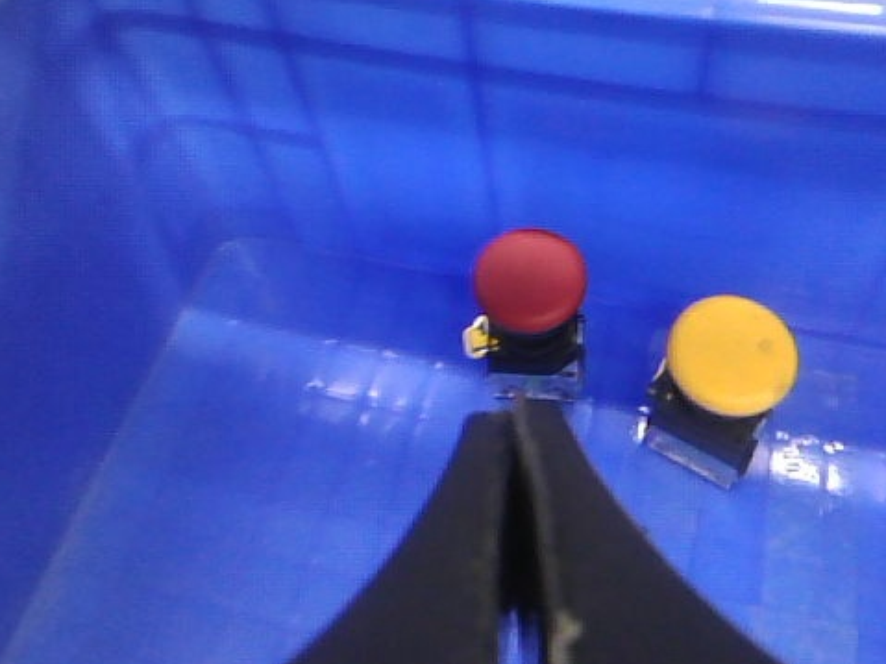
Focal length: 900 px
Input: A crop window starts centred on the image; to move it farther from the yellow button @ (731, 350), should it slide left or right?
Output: Left
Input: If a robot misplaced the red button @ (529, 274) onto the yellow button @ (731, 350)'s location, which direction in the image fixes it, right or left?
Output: Left
